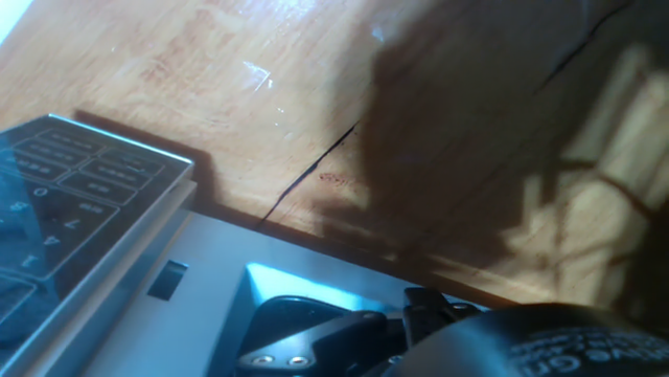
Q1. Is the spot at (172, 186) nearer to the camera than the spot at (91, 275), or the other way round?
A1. the spot at (91, 275)

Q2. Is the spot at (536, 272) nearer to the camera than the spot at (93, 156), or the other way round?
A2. the spot at (93, 156)

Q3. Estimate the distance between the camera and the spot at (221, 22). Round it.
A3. 10 inches

